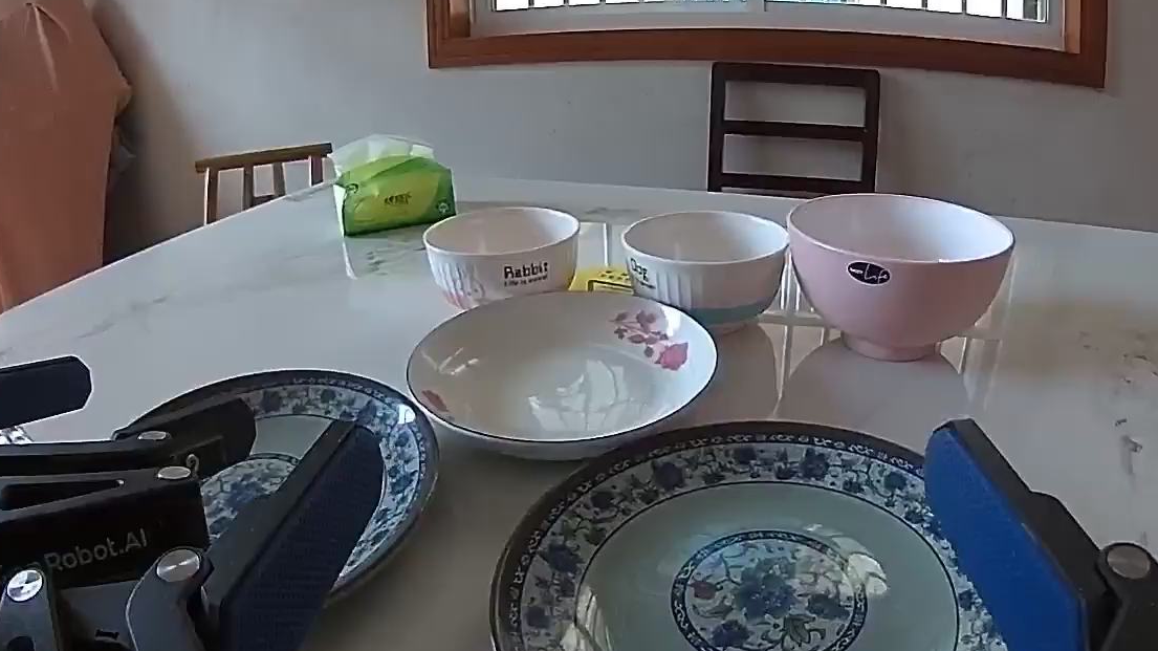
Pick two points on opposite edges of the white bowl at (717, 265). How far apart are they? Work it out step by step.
True size ≈ 9.6 cm
Edge pixels: (625, 253), (780, 282)
Apparent size = √((780 − 625)² + (282 − 253)²) = 158 px
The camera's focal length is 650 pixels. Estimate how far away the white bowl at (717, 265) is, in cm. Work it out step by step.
Distance = focal length × true size ÷ apparent size = 650 × 9.6 ÷ 158 = 39.5 cm
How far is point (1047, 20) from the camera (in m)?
1.16
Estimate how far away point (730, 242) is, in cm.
46.2
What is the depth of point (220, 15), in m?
1.55
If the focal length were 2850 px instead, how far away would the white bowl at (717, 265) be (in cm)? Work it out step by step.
Distance = focal length × true size ÷ apparent size = 2850 × 9.6 ÷ 158 = 173.2 cm
